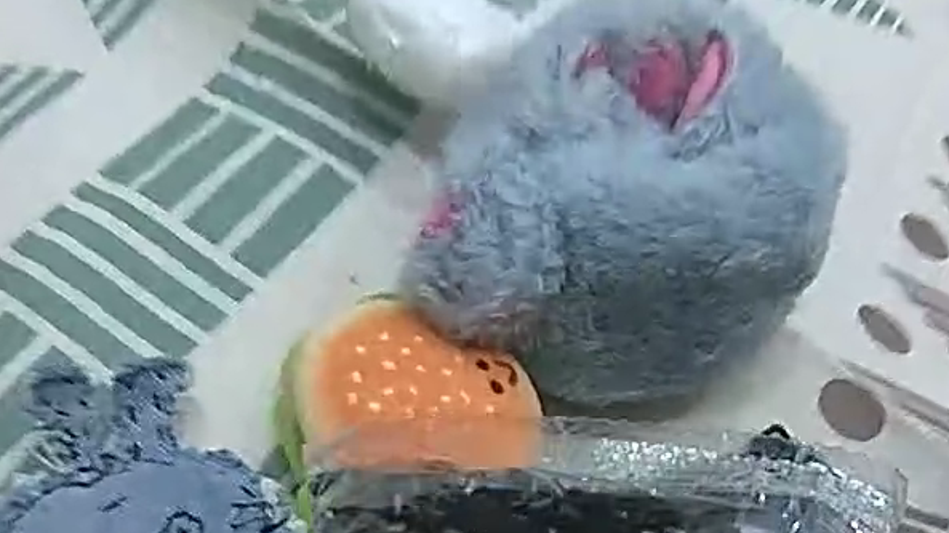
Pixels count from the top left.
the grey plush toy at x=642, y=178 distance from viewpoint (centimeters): 23.6
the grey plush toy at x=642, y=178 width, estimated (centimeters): 8.0
